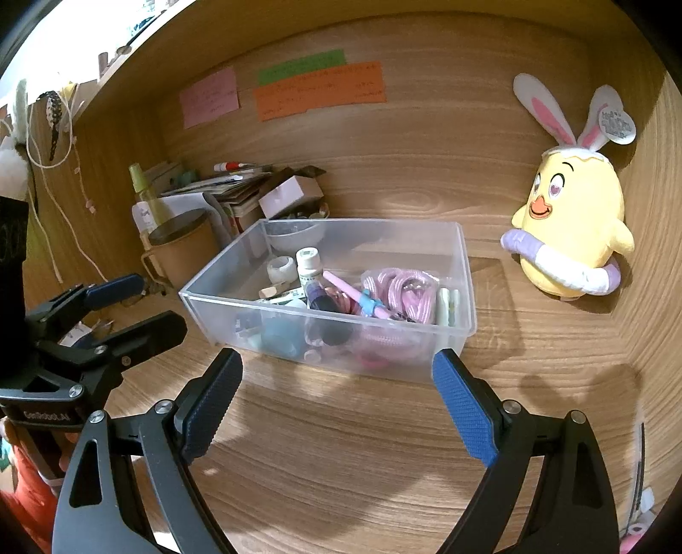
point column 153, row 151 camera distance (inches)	16.0
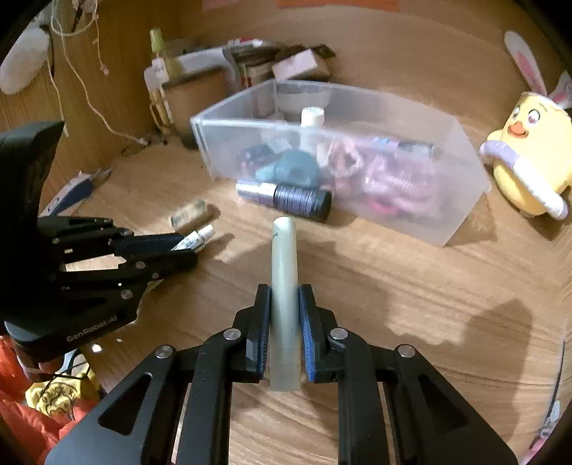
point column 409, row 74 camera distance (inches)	9.3
